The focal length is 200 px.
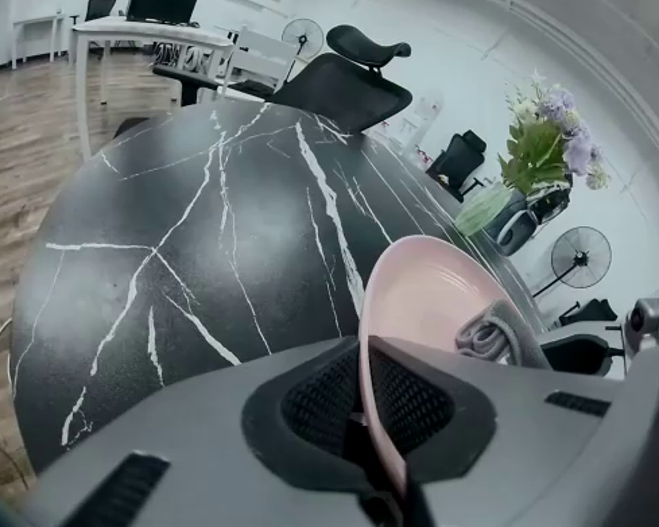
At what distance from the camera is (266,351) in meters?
0.104

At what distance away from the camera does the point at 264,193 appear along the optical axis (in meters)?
0.170

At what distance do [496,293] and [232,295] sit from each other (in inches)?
9.97

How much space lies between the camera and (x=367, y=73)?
21.37 inches

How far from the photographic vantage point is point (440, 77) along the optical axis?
1.778 meters

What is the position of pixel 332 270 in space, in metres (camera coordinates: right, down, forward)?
(0.002, 0.005, 0.155)

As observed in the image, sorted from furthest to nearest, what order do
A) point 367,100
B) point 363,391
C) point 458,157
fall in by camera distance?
point 458,157 > point 367,100 > point 363,391

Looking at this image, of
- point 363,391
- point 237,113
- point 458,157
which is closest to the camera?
point 363,391

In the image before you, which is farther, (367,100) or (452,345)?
(367,100)

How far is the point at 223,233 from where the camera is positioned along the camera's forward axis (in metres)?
0.130

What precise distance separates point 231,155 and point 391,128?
117.21 inches

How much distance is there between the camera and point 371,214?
23.1 cm

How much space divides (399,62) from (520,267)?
11.130ft

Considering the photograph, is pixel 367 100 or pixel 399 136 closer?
pixel 367 100

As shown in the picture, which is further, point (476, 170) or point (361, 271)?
point (476, 170)

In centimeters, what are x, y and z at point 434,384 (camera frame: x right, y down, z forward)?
(3.7, 4.6, 6.3)

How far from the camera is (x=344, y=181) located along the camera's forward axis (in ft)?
0.825

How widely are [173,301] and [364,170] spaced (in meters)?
0.312

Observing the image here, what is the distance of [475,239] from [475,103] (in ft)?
9.082

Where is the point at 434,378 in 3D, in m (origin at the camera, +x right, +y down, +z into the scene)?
(0.039, 0.045, 0.067)

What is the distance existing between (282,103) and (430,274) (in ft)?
2.726

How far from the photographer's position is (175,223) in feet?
0.384

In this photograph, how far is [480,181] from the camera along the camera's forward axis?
201.7cm
